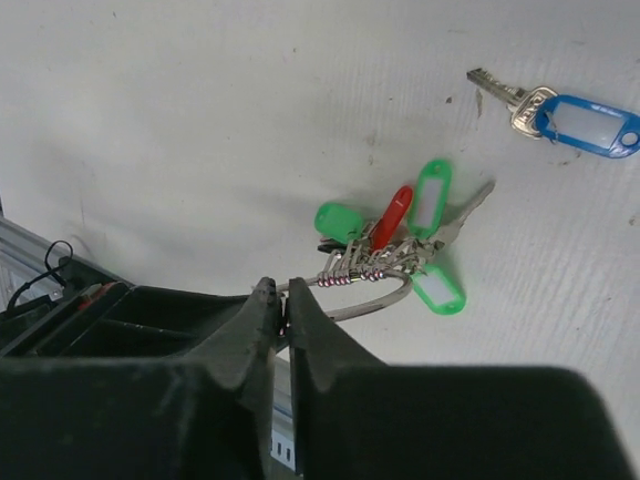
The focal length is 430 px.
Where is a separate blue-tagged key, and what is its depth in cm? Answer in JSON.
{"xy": [601, 130], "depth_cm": 21.2}
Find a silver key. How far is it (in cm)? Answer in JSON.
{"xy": [523, 102], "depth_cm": 22.7}
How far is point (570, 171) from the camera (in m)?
0.225
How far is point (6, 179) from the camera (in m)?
0.591
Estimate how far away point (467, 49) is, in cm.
23.5
